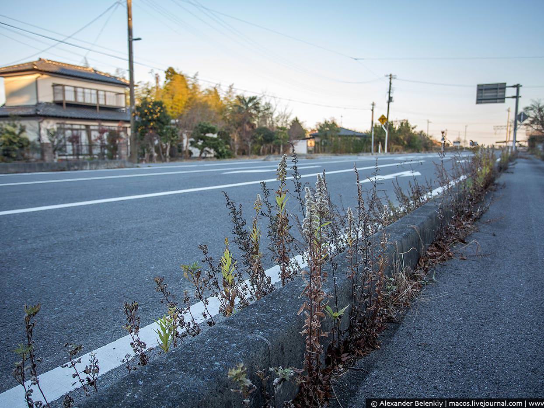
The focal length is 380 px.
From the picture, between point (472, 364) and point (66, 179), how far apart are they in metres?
10.1

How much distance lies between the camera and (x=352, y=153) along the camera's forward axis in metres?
42.4

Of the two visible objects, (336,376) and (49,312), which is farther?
(49,312)

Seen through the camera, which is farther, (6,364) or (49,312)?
(49,312)

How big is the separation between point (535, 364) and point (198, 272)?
1671mm

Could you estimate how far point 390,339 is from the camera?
207cm

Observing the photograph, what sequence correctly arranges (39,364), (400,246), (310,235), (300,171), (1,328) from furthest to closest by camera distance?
(300,171), (400,246), (1,328), (39,364), (310,235)

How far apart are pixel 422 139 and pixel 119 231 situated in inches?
2361

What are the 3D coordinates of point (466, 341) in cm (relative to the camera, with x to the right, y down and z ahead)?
(102, 72, 200)

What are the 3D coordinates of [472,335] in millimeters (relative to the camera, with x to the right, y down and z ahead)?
(1082, 710, 2059)

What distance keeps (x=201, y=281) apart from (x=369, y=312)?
3.10ft

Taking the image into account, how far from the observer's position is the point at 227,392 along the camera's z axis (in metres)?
1.15

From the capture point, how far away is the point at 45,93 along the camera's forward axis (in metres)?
28.3

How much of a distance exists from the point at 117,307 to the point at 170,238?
5.22 ft

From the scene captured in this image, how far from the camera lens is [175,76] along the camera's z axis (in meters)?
41.1

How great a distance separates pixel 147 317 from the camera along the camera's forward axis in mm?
2282

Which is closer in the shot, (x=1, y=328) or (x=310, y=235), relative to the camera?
(x=310, y=235)

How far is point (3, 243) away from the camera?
375cm

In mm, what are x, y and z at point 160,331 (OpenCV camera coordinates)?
(-611, 700, 2125)

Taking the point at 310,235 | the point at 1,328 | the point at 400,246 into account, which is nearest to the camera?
the point at 310,235

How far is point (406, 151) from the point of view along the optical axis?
54415 millimetres

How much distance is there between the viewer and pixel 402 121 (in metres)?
55.0

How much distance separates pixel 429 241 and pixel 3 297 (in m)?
3.29
